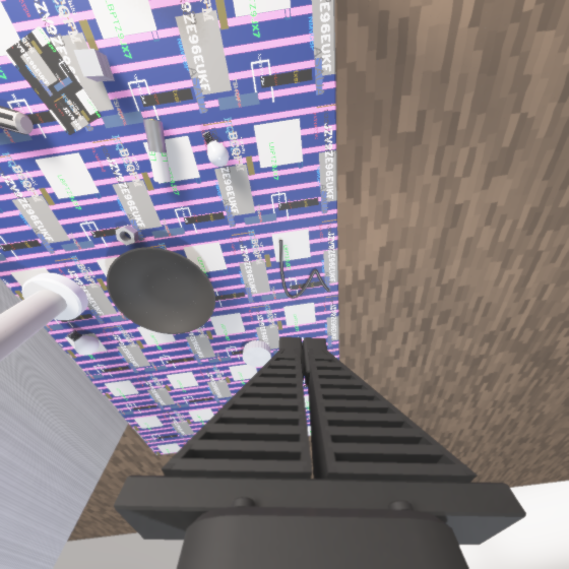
- d(the battery at (157, 149), the nut at (130, 232)) (cm): 13.2
- sensor-to-block at (93, 65) distance (cm): 25.0
- distance from camera to the cap at (256, 354) (cm): 49.1
- camera depth of the spot at (461, 104) (cm): 93.4
- lens-to-card at (53, 80) distance (cm): 27.0
